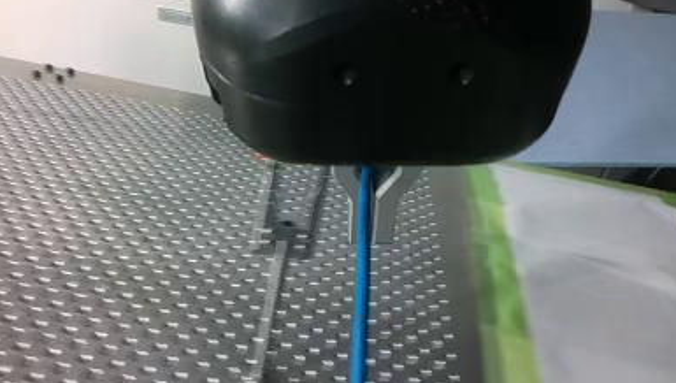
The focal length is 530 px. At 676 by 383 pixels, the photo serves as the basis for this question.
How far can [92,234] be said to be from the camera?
432 mm

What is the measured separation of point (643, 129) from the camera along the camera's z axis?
0.771m

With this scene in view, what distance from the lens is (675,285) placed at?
56.3 centimetres

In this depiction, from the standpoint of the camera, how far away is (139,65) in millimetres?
1161

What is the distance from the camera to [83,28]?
1.120 meters

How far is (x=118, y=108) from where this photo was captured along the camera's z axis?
64.7cm

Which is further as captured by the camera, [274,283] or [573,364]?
[573,364]

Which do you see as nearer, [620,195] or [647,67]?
[620,195]

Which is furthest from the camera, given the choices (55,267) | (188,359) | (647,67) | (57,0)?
(57,0)

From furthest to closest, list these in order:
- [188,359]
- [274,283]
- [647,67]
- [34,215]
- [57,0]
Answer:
[57,0], [647,67], [34,215], [188,359], [274,283]

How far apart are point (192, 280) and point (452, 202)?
0.308 metres

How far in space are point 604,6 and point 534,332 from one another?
88.4 cm

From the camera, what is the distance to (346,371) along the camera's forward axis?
0.357 m

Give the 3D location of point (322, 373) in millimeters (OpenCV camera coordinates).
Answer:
(-10, 120, 350)

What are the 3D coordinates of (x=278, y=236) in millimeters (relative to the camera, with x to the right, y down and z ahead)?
(-32, 24, 280)

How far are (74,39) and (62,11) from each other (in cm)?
5.8

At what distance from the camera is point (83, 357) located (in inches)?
12.88

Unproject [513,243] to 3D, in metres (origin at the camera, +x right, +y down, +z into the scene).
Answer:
(0.178, 0.053, 0.543)

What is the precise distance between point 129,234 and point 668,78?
33.06 inches

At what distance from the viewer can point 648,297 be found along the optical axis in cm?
52.5

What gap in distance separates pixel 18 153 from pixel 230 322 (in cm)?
30.3

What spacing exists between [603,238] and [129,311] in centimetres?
50.2

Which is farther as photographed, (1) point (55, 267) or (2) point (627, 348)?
(2) point (627, 348)
